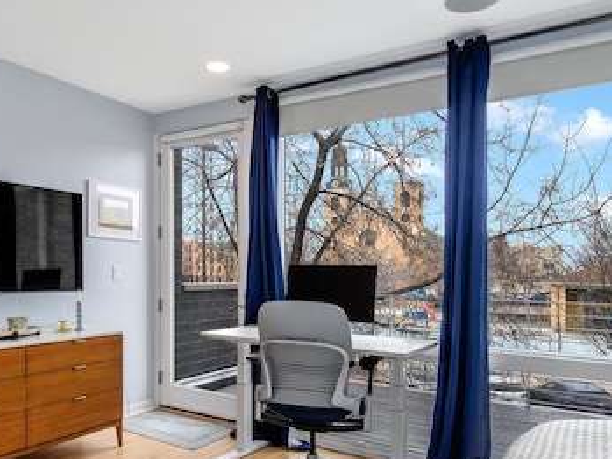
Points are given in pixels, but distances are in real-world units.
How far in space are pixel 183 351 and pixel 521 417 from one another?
2535 mm

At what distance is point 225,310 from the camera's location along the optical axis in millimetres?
4293

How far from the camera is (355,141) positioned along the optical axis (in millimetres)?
3852

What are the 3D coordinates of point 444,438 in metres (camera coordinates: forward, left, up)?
(3.00, -0.74, -1.15)

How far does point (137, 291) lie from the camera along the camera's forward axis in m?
4.18

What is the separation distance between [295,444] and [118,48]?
2737 millimetres

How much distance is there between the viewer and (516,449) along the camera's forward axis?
1596 millimetres

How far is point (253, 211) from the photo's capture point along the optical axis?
3762 mm

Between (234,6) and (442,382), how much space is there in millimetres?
2292

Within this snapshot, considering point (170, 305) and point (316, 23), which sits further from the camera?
point (170, 305)

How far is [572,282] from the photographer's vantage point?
3.19 m

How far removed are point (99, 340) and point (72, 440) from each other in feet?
2.27

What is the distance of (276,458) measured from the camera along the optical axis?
10.8 ft

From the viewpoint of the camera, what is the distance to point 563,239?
3.24 meters

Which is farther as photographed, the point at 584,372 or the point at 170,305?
the point at 170,305

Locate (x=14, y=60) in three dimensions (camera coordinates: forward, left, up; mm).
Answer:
(3240, 1831, 1061)

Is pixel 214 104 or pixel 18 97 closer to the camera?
pixel 18 97

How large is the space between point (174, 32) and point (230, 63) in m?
0.56

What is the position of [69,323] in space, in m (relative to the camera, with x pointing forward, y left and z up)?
(3.54, 1.67, -0.66)

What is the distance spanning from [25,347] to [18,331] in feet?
0.57

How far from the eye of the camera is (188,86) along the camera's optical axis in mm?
3842
